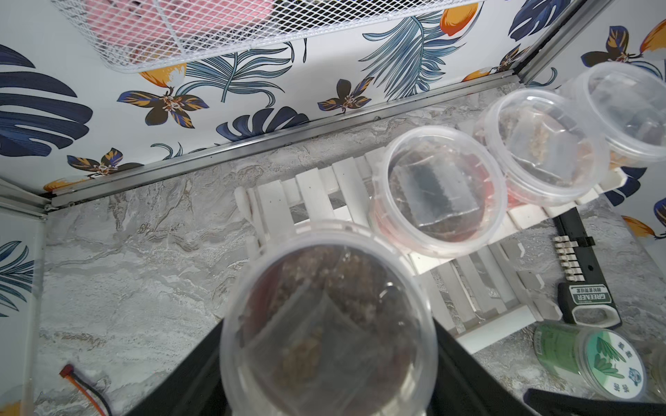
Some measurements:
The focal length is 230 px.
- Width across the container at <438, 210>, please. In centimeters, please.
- 6.8 cm
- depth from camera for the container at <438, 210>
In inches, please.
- 4.9 in
